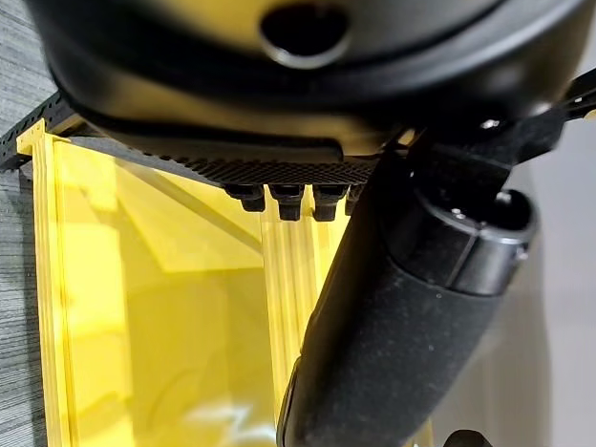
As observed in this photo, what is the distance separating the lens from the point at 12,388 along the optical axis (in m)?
0.47

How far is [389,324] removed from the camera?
0.209 feet

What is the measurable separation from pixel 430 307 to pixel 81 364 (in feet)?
1.67

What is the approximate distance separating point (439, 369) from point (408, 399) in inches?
0.50

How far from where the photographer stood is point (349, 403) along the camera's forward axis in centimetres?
7.5

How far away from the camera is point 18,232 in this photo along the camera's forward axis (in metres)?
0.51

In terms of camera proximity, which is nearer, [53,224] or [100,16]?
[100,16]

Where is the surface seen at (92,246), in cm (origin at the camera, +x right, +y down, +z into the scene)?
(-31.0, 3.6, 45.5)

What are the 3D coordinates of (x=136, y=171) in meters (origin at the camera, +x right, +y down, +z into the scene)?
(-0.286, -0.092, 0.536)

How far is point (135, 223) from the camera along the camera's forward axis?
0.52 m

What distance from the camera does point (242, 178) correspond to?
89 mm

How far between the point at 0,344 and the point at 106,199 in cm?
28.4

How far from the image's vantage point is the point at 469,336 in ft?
0.20

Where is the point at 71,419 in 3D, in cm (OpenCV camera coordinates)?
(-30.5, 26.4, 39.2)

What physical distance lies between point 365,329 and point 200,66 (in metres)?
0.06

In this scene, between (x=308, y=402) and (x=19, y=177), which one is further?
(x=19, y=177)

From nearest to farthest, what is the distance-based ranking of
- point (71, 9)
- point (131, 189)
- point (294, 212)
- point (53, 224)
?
point (71, 9) → point (294, 212) → point (53, 224) → point (131, 189)

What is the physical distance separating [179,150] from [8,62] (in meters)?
0.73

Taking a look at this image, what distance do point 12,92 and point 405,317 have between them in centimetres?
76.1

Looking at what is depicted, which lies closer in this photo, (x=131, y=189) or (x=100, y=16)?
(x=100, y=16)

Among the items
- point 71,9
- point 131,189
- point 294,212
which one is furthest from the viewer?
point 131,189

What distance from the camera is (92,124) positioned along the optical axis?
6.4 cm

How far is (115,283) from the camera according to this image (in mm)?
471
